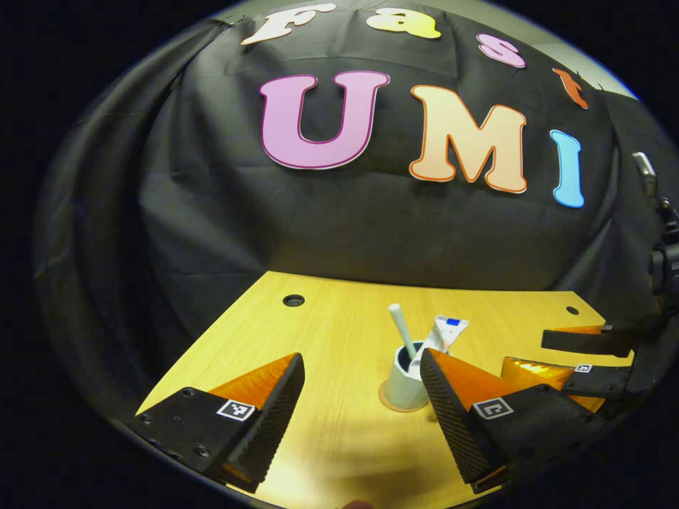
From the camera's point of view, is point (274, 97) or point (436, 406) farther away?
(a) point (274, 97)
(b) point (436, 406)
(a) point (274, 97)
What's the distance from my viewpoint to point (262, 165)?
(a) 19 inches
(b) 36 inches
(a) 19 inches
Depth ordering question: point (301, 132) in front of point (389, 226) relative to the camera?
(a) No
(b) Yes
(b) Yes
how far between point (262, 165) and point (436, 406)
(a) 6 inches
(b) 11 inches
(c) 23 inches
(c) 23 inches
